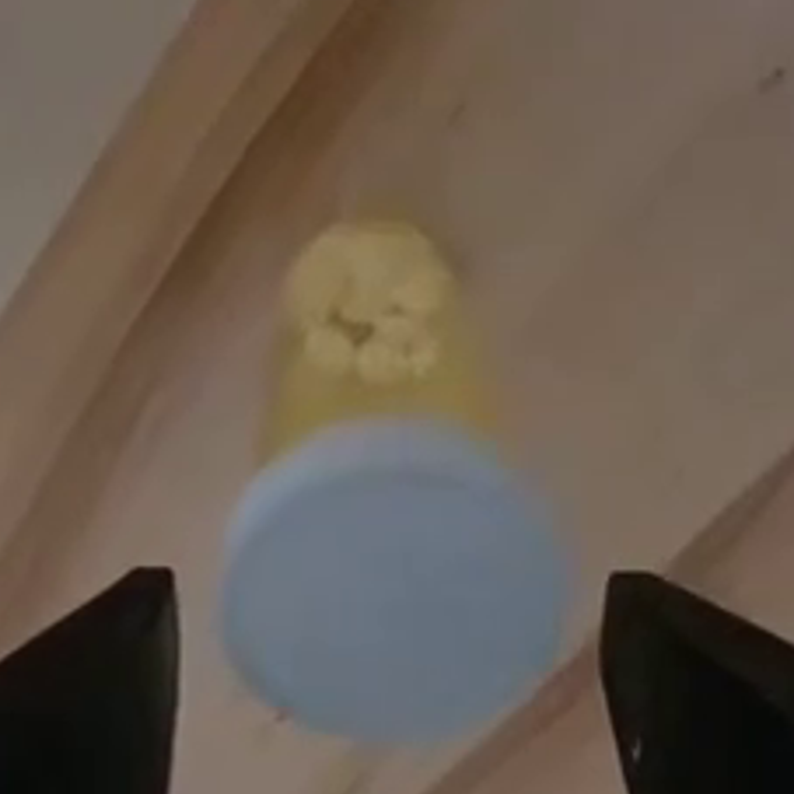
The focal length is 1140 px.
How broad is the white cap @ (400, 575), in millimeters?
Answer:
About 24 mm, judging by the image.
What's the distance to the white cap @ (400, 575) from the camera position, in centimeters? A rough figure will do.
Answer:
About 8 cm from the camera.
